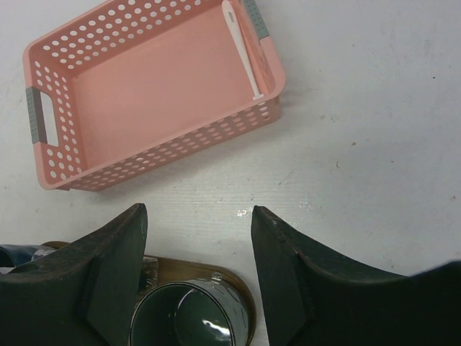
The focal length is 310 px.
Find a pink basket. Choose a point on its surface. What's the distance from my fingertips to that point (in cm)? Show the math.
Where the fingertips would meet: at (198, 211), depth ≈ 14.9 cm
Pink basket: at (137, 70), depth ≈ 45.1 cm
Ahead = object depth − fingertip depth = 45.1 − 14.9 = 30.2 cm
Right of the fingertips ≈ -9.3 cm
Down from the fingertips ≈ -16.6 cm
Total distance = √(ahead² + right² + down²) = √(30.2² + (-9.3)² + (-16.6)²) = 35.7 cm
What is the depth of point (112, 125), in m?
0.44
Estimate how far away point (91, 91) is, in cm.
46.9
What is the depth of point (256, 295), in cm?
34.4
